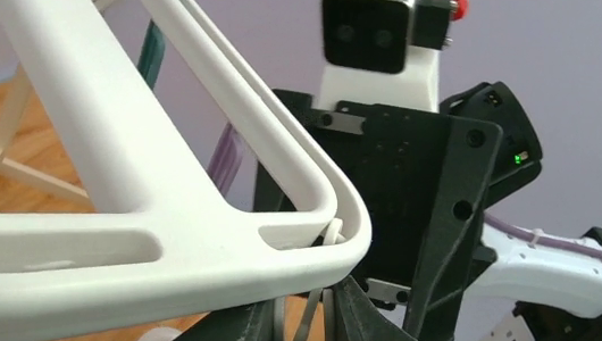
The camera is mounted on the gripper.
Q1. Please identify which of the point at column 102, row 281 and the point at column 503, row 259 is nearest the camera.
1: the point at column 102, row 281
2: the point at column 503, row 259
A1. 1

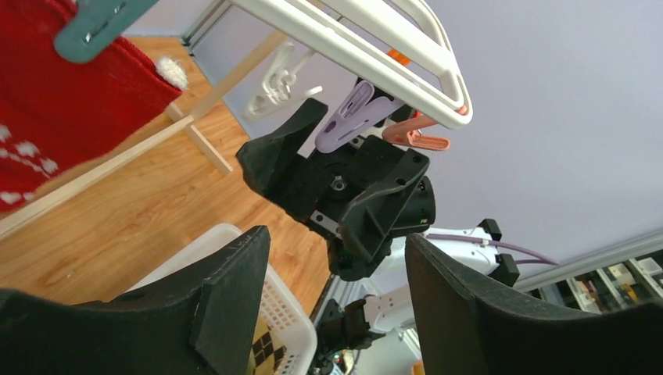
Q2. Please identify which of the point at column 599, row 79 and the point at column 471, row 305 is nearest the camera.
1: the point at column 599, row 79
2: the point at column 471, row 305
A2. 2

